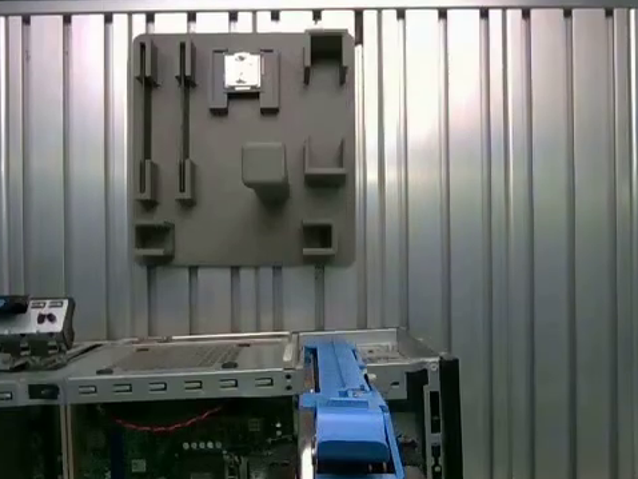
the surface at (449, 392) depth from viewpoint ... 32.7 centimeters
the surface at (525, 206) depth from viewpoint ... 50.3 centimeters
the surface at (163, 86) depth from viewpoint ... 49.1 centimeters
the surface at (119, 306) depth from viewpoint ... 48.9 centimeters
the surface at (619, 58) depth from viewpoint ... 51.2 centimeters
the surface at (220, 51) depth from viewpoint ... 48.6 centimeters
